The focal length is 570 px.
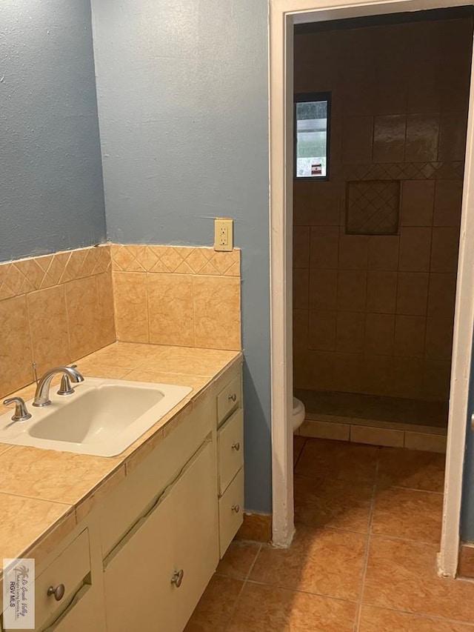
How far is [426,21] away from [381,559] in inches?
110

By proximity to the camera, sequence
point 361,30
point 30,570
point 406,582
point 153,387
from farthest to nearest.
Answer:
point 361,30
point 406,582
point 153,387
point 30,570

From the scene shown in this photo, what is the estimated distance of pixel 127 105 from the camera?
213 centimetres

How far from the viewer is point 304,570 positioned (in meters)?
2.21

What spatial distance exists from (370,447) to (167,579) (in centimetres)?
186

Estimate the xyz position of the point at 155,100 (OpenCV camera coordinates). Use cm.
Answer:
(-30, -79, 209)

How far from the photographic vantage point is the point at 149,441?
4.73 feet

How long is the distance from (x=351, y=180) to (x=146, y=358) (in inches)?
79.9

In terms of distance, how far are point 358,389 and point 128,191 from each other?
2.22 meters

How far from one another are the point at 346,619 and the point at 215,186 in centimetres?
160

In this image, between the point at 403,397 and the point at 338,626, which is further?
the point at 403,397

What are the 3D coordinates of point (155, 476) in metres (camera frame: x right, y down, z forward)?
(-0.22, 0.43, 1.51)

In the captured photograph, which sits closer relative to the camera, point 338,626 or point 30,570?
point 30,570

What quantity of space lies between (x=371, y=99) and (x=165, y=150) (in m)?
1.79

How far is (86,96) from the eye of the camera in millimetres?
2084

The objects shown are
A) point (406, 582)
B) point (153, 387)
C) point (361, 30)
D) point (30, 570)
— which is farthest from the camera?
point (361, 30)

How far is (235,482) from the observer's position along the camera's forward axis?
219cm

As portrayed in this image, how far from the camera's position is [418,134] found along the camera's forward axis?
3.34 meters

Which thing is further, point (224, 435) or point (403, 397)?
point (403, 397)

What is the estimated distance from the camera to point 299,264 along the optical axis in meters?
3.77

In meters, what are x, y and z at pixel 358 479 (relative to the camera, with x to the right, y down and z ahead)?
(0.62, 0.83, 2.88)

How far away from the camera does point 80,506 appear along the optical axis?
116cm

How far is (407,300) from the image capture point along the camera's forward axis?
3572mm
